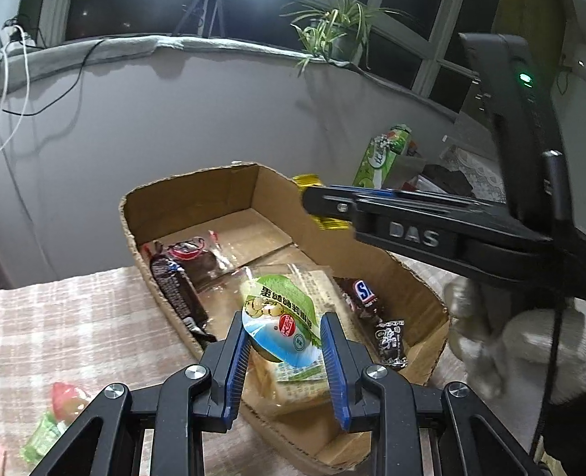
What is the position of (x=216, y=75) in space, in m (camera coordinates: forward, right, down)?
(0.475, -0.152, -0.334)

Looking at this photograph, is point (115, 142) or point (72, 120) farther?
point (115, 142)

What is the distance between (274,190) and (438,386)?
26.2 centimetres

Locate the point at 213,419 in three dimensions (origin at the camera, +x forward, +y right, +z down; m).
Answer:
(0.060, -0.021, 0.049)

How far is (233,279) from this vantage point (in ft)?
0.783

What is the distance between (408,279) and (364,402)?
0.174m

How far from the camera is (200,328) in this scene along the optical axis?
0.165 meters

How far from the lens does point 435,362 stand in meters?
0.149

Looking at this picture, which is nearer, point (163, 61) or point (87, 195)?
point (163, 61)

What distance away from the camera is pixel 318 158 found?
0.762 m

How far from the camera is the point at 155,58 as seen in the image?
0.389 metres

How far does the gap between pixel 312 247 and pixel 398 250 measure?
19.1 centimetres

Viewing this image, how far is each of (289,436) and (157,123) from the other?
1.852 feet

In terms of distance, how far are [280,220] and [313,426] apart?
211 millimetres

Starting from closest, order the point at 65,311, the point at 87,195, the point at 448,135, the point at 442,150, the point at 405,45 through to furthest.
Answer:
1. the point at 65,311
2. the point at 87,195
3. the point at 448,135
4. the point at 442,150
5. the point at 405,45

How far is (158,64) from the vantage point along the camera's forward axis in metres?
0.401

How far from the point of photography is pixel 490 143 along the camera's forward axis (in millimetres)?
1068

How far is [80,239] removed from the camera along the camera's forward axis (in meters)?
0.524

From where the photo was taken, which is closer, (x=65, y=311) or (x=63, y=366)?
(x=63, y=366)

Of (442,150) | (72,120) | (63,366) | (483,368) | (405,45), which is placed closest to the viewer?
(483,368)

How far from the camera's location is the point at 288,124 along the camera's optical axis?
2.099 feet

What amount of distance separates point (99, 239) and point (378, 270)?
0.639 m

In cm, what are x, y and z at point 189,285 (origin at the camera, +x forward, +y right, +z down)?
(16.9, -6.8, 3.0)
